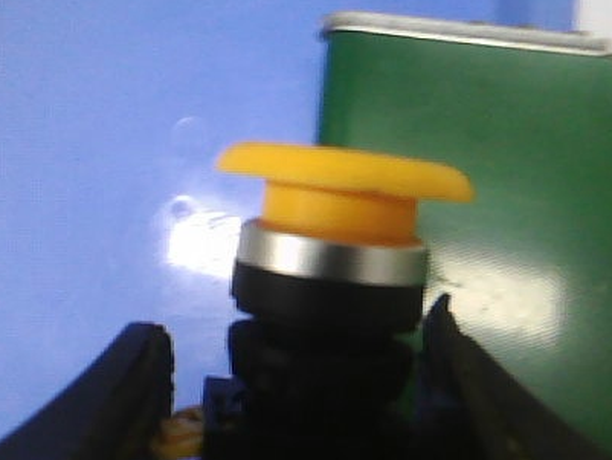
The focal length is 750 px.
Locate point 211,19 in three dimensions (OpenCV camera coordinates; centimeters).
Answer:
(-3.7, -8.3, 29.2)

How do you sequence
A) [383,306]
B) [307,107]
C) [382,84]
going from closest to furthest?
1. [383,306]
2. [382,84]
3. [307,107]

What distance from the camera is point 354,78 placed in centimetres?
21.6

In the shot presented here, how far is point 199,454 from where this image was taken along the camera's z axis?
11.1cm

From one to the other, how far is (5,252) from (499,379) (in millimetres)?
242

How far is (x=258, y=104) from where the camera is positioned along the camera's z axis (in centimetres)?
28.7

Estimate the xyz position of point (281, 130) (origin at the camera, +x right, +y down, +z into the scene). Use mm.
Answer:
(-9, -38, 285)

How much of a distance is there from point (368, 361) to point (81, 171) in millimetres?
214

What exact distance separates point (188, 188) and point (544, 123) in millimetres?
138

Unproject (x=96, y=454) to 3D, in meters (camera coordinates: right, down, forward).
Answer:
(-0.023, 0.025, 0.084)

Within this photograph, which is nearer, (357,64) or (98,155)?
(357,64)

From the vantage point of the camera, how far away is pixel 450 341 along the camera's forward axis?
0.364ft

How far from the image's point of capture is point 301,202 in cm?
11.3

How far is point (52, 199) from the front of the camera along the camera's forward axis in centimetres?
29.4

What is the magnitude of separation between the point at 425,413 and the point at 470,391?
1.9 cm

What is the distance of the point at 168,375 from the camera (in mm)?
122

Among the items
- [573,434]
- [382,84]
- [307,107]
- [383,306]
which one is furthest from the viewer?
[307,107]

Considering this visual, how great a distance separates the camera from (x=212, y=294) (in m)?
0.28

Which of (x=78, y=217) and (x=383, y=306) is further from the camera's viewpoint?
(x=78, y=217)

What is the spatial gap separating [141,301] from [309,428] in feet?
0.63

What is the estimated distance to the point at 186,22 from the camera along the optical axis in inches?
11.54

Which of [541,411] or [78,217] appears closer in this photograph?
[541,411]

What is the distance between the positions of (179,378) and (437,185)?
194mm
